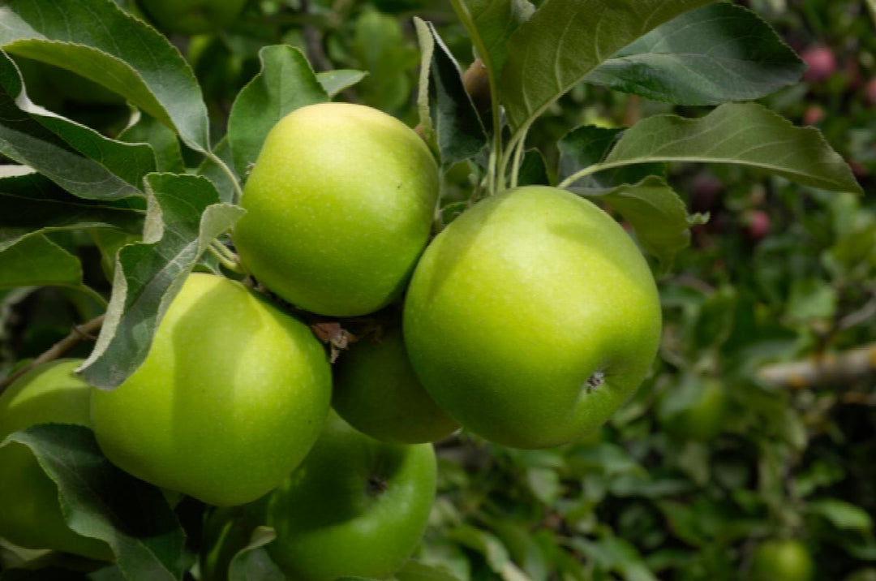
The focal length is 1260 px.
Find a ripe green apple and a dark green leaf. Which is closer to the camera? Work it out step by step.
Ripe green apple: pixel (532, 317), depth ≈ 35.7 cm
Dark green leaf: pixel (736, 145), depth ≈ 40.5 cm
Depths: 35.7 < 40.5
Closer to the camera: ripe green apple
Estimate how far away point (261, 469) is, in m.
0.38
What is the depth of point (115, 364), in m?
0.34
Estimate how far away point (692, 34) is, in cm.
41.3
